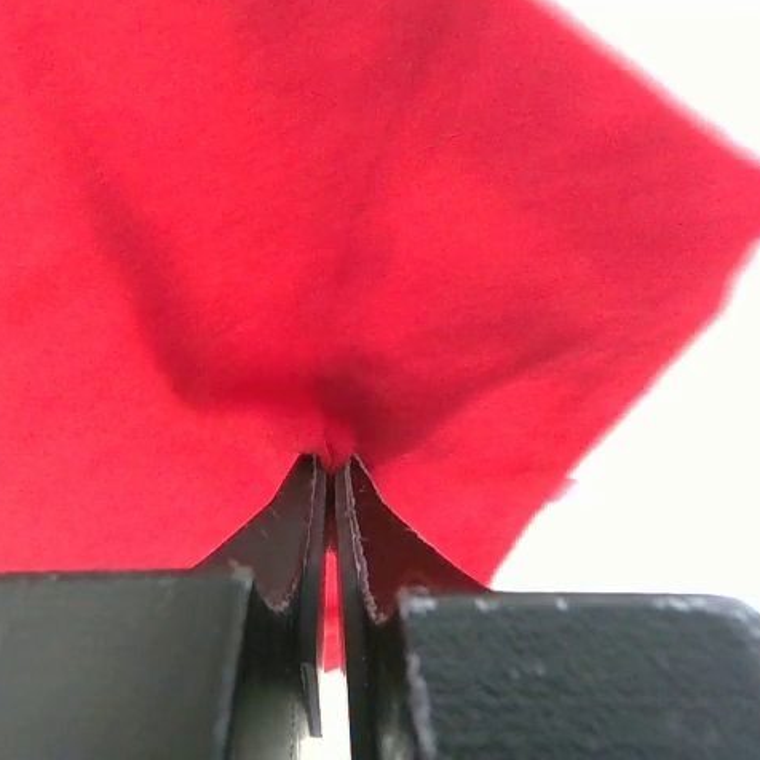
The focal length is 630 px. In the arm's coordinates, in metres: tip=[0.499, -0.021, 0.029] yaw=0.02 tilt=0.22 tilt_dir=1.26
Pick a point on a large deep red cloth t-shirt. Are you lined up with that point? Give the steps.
Large deep red cloth t-shirt: at (152, 248)
Going straight down, the gripper lands at: (328, 439)
Gap right in the image ≈ -0.035 m
Gap up in the image ≈ 0.052 m
Image right, in the arm's axes = (cos(yaw), sin(yaw)) = (cos(0.02), sin(0.02)) = (1.000, 0.020)
Image up, in the arm's axes = (-sin(yaw), cos(yaw)) = (-0.020, 1.000)
Move = gap right * image right + gap up * image up = -0.035 * (1.000, 0.020) + 0.052 * (-0.020, 1.000) = (-0.036, 0.051) m
Target = tip + move = (0.499, -0.021) + (-0.036, 0.051) = (0.463, 0.030) m
Distance to move = sqrt((-0.036)^2 + 0.051^2) = 0.062 m
Lined up (within 0.02 m)? 0.062 >= 0.02, so no
